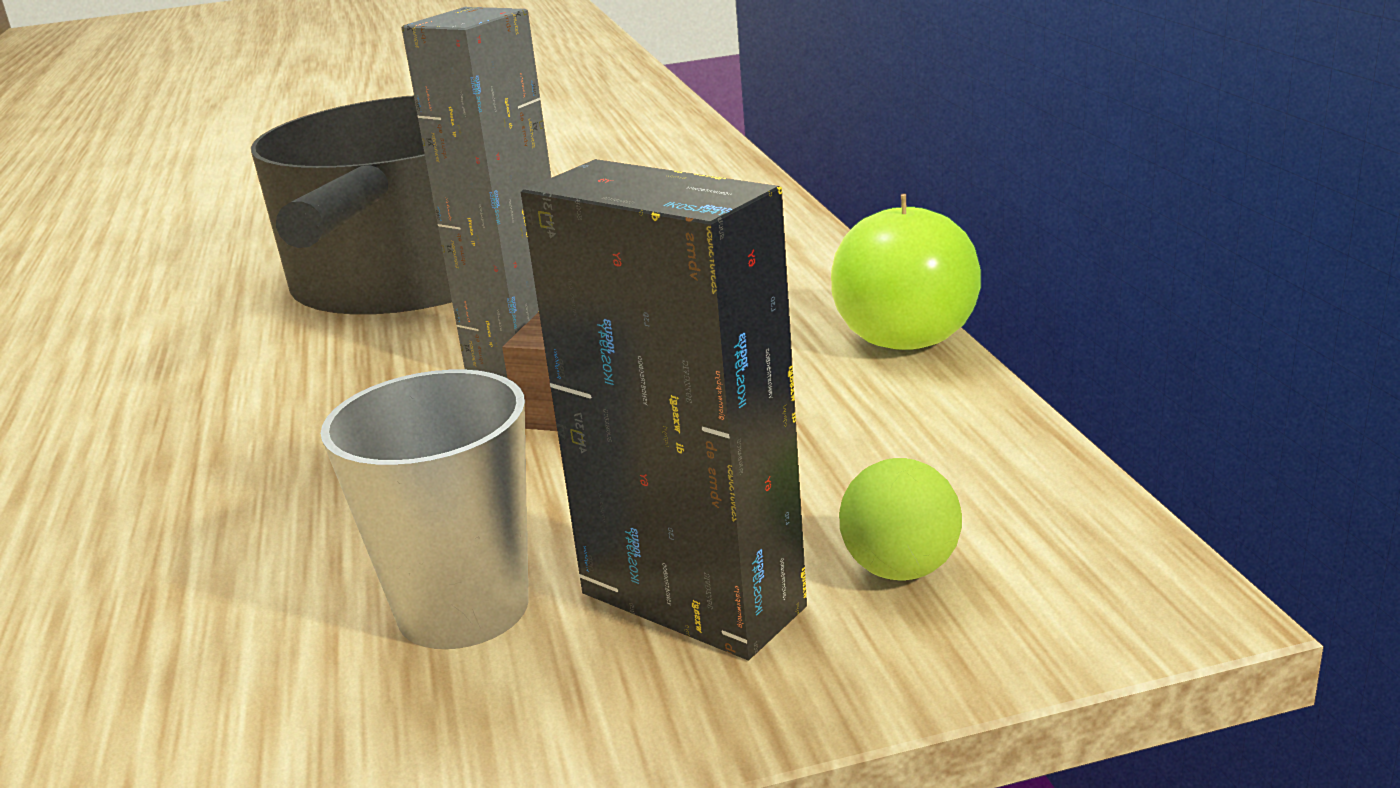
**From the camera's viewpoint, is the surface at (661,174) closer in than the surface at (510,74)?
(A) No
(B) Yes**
(B) Yes

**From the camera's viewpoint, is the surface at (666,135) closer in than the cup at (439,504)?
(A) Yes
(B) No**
(B) No

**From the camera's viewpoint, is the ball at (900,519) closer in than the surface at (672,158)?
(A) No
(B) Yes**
(B) Yes

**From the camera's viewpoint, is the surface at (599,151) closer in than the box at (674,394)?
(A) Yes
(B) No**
(B) No

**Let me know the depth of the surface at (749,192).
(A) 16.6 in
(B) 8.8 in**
(A) 16.6 in

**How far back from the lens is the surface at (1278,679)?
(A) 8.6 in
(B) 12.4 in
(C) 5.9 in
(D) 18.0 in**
(D) 18.0 in

